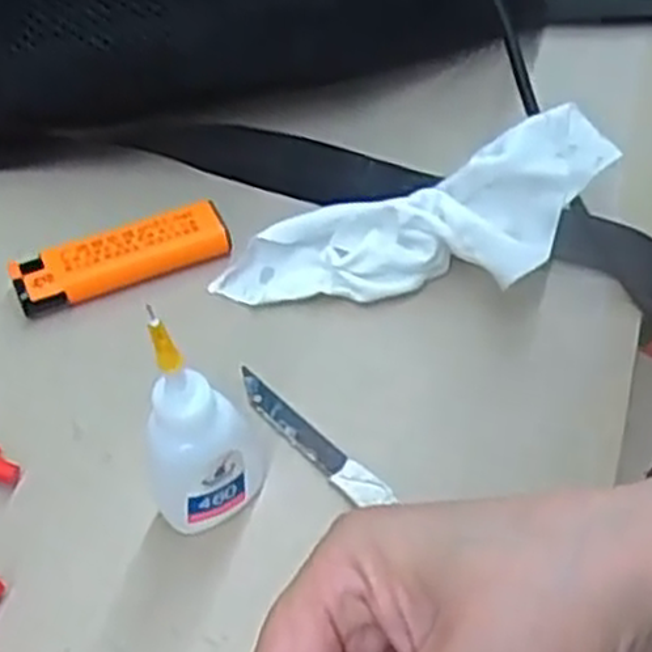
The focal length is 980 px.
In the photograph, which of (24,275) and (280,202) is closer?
(24,275)

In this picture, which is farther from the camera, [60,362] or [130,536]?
[60,362]

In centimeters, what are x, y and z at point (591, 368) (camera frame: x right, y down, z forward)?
(9.4, 1.5, 35.1)

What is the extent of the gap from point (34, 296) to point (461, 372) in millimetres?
155

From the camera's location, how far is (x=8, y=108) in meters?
0.408

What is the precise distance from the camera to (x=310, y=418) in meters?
0.330

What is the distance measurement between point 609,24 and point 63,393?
0.995 ft

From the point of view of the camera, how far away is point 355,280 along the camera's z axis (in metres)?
0.355

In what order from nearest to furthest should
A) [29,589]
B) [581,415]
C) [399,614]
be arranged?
[399,614] < [29,589] < [581,415]

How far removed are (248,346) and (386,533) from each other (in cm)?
12.6

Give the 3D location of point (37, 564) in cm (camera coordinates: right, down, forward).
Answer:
(-9.0, 7.4, 30.4)

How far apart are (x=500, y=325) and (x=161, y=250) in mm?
128

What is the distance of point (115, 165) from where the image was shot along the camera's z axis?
1.362 ft

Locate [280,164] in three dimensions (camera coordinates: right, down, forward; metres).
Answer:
(-0.018, -0.065, 0.397)

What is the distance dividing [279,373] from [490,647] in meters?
0.147

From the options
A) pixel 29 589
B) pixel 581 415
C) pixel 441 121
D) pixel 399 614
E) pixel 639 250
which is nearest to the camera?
pixel 399 614

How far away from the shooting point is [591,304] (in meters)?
0.367

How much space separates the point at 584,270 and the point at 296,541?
15.3 centimetres

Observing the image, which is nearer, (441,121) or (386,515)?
(386,515)

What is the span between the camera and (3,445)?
1.085 feet

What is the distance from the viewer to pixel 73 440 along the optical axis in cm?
33.2

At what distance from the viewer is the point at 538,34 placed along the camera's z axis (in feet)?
1.516

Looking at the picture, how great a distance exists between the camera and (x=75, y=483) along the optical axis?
0.322 metres
